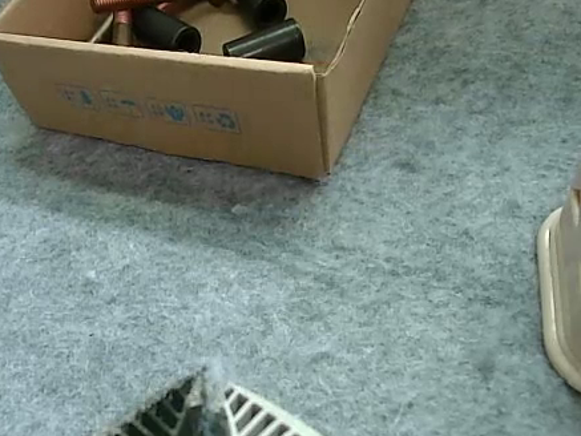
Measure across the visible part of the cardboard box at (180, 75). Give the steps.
Actual size ≈ 15.9 cm
Edges: (1, 75), (374, 75)
Apparent size = 374 − 1 = 373 px
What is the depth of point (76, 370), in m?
0.212
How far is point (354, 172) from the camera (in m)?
0.237
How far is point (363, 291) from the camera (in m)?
0.206
